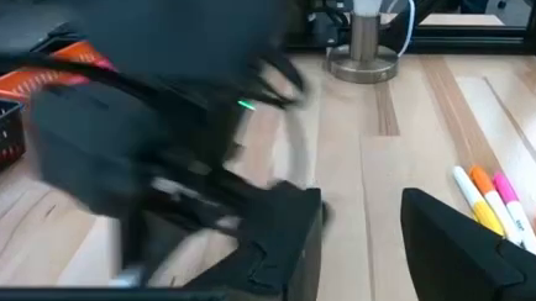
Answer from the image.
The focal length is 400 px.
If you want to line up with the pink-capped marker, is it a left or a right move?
Right

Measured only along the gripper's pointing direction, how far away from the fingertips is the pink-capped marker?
Roughly 21.3cm

